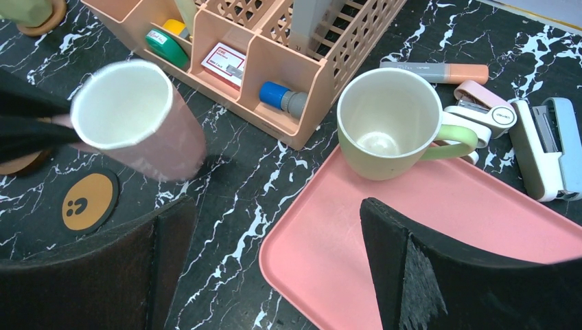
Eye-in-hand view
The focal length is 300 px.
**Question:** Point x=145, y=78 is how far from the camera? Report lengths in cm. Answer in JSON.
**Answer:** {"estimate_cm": 25.3}

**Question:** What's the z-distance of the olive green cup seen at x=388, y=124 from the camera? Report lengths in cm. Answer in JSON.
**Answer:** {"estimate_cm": 31.0}

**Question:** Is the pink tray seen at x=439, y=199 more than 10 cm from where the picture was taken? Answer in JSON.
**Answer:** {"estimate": true}

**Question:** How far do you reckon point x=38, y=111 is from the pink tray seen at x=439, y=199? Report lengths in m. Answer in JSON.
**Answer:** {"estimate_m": 0.371}

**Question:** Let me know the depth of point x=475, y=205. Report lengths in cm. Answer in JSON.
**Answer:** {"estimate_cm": 29.9}

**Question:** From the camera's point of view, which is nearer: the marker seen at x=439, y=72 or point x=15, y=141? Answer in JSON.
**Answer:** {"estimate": "point x=15, y=141"}

